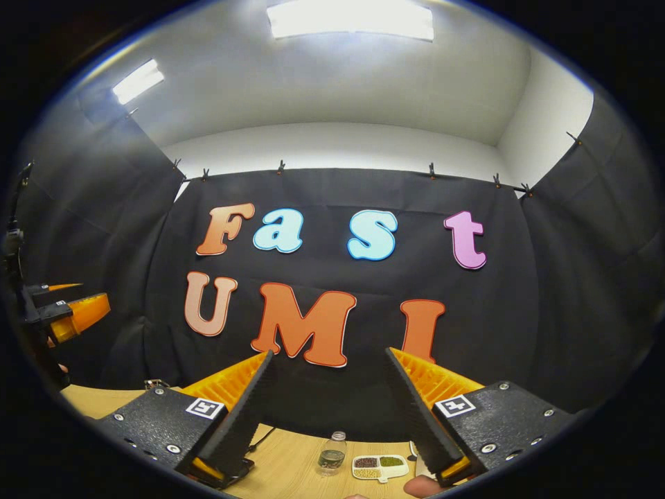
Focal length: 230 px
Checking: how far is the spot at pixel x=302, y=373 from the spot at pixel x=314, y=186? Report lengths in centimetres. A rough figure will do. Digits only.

94

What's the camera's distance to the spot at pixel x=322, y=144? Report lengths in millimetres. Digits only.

2080

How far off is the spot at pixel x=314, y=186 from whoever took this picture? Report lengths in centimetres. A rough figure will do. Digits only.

108

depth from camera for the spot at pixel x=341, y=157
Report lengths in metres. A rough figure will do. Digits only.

1.97

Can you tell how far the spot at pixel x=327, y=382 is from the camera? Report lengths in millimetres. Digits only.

680

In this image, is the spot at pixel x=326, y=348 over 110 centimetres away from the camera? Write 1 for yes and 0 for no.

0

